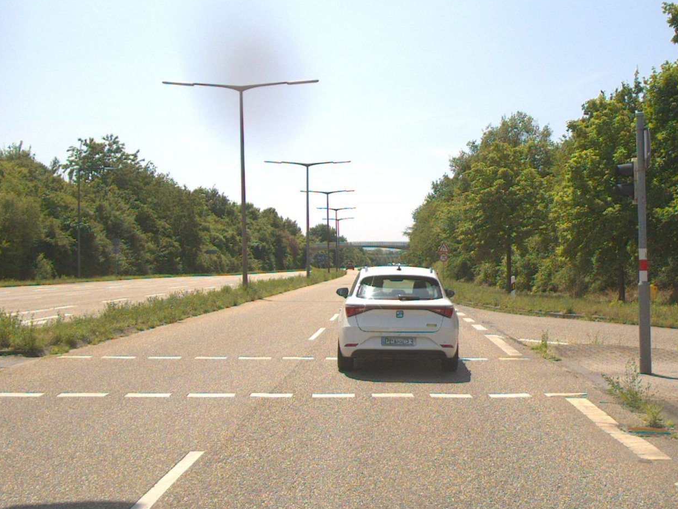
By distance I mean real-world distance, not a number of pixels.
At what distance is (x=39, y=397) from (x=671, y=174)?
31.7 m

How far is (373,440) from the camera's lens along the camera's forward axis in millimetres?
7562

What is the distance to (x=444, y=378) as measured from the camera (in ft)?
38.8

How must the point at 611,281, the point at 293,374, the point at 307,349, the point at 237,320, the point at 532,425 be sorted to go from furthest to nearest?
the point at 611,281 > the point at 237,320 > the point at 307,349 > the point at 293,374 > the point at 532,425

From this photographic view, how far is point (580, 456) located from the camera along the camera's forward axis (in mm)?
7028

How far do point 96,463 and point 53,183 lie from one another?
248 ft

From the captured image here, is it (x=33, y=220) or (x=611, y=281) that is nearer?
(x=611, y=281)

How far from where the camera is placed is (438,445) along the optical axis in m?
7.37

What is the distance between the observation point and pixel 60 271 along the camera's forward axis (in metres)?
71.3

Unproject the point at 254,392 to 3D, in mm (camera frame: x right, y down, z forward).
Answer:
(-972, 1536, 10418)

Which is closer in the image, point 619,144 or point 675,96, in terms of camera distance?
point 675,96

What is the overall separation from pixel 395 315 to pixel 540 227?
3189 centimetres

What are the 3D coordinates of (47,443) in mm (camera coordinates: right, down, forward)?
(-2421, 1504, 7601)

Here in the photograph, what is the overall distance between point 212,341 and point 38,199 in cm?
5830

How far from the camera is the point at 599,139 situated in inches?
1330

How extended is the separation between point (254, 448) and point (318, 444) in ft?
1.72

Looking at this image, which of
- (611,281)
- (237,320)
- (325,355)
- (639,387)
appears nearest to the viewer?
(639,387)

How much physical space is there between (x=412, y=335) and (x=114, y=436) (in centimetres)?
455

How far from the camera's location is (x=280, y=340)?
17.4m

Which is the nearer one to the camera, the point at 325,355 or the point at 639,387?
the point at 639,387

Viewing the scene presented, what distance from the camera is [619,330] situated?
773 inches

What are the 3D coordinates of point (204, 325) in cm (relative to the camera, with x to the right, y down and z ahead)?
(-314, 160, 2114)

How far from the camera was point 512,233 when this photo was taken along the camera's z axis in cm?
4379
